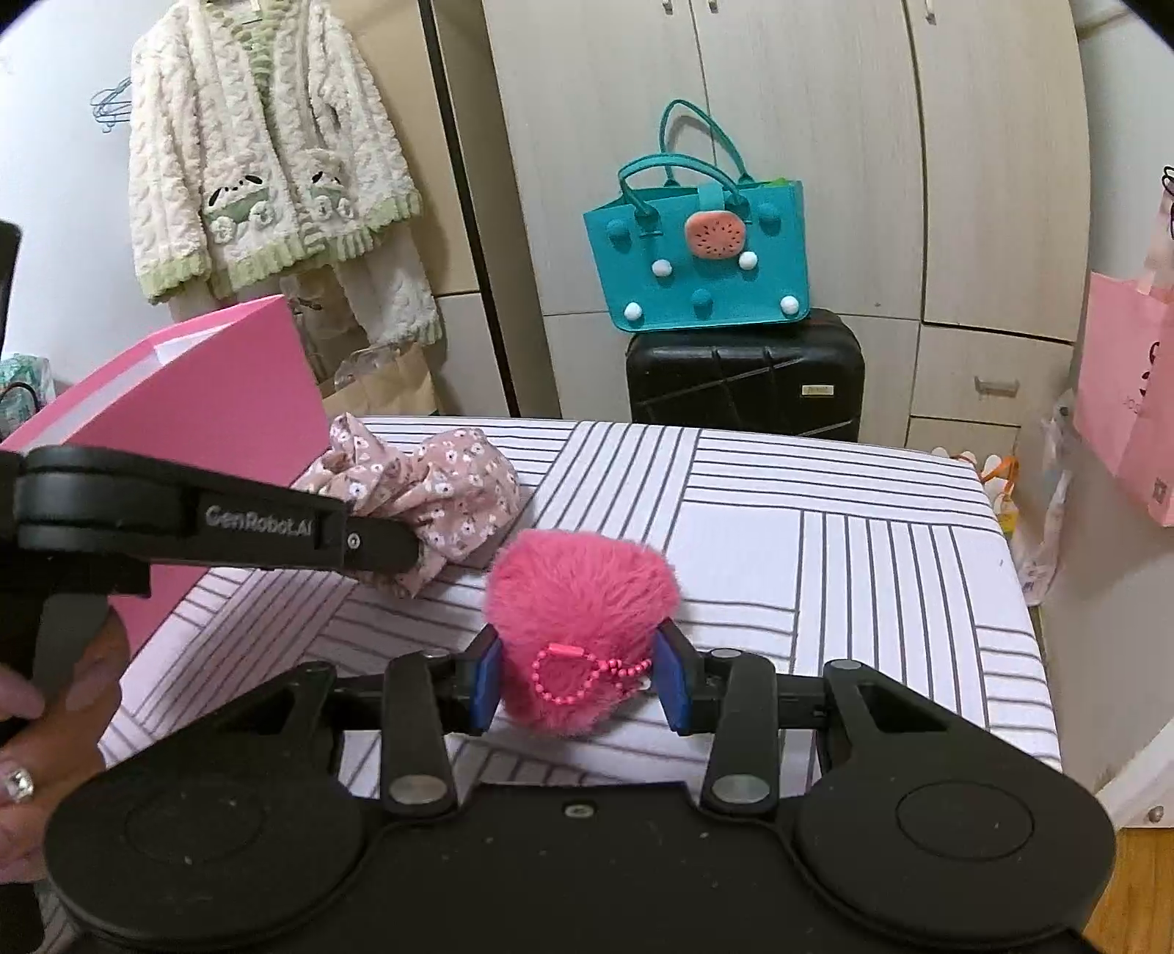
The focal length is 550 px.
Estimate, in the real 3D scene, the distance from the black suitcase located at (776, 379) to the fluffy pink pom-pom located at (596, 594). [m]
Close to 0.638 meters.
How far from the camera would you say the fluffy pink pom-pom located at (596, 594) is in m?
The depth is 0.144 meters.
How much distance separates the camera from the pink box located at (213, 392) in m?
Roughly 0.242 meters.
Is the fluffy pink pom-pom located at (596, 594) small enough across to fit a 0.1 meters opening? Answer yes or no.
yes
How much distance separates the camera from the teal bag located at (715, 253) in m?
Depth: 0.637 meters.
From the teal bag located at (715, 253), how far is the pink box located at (213, 392) in m?
That's roughly 0.605 meters.
